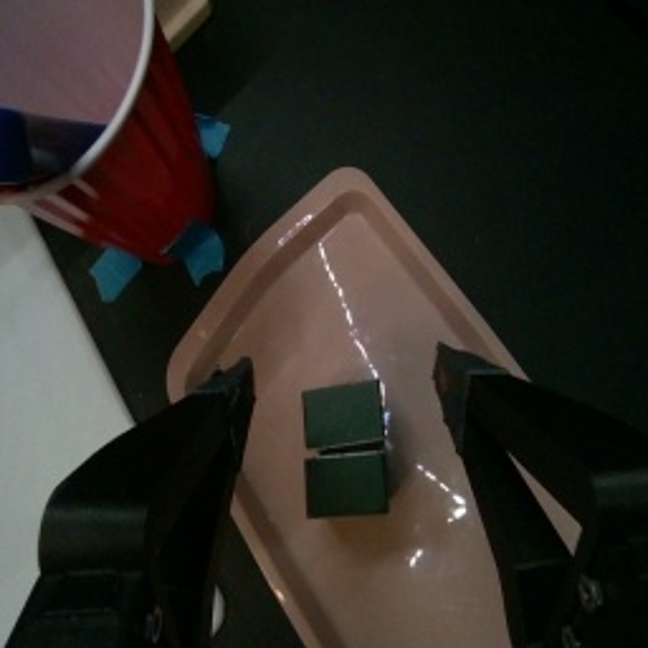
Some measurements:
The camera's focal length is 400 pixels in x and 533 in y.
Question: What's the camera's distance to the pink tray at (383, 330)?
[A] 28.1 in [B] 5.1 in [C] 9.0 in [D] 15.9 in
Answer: C

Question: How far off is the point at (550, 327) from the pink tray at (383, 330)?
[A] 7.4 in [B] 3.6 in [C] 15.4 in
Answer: B

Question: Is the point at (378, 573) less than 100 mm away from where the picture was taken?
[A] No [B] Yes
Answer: A

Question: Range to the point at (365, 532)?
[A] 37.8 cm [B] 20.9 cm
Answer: B

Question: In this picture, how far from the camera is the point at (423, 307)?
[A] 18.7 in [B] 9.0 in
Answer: B

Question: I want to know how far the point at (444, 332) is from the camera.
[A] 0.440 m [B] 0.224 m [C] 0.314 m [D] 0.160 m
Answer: B

